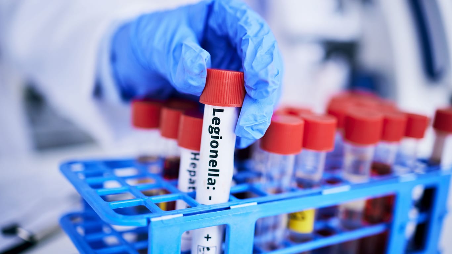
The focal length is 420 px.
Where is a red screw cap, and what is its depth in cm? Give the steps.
Pixel: (223, 88)
Endpoints: (202, 91), (244, 87)
Span in pixels = √((244 − 202)² + (91 − 87)²) = 42 px
Actual span ≈ 1.7 cm
Distance from the camera = focal length × actual span / span in pixels = 420 × 1.7 / 42 = 17.0 cm
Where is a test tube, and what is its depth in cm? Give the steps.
Pixel: (188, 161)
Endpoints: (184, 251), (192, 111)
Span in pixels = √((192 − 184)² + (251 − 111)²) = 140 px
Actual span ≈ 6.1 cm
Distance from the camera = focal length × actual span / span in pixels = 420 × 6.1 / 140 = 18.3 cm
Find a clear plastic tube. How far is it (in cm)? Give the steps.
Pixel: (273, 185)
Endpoints: (269, 250), (278, 154)
Span in pixels = √((278 − 269)² + (250 − 154)²) = 96 px
Actual span ≈ 4.8 cm
Distance from the camera = focal length × actual span / span in pixels = 420 × 4.8 / 96 = 21.0 cm
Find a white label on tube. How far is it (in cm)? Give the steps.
Pixel: (186, 185)
Endpoints: (184, 250), (188, 149)
Span in pixels = √((188 − 184)² + (250 − 149)²) = 101 px
Actual span ≈ 4.5 cm
Distance from the camera = focal length × actual span / span in pixels = 420 × 4.5 / 101 = 18.7 cm
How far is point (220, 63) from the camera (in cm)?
20.9
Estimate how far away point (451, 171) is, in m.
0.239
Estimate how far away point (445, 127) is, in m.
0.247
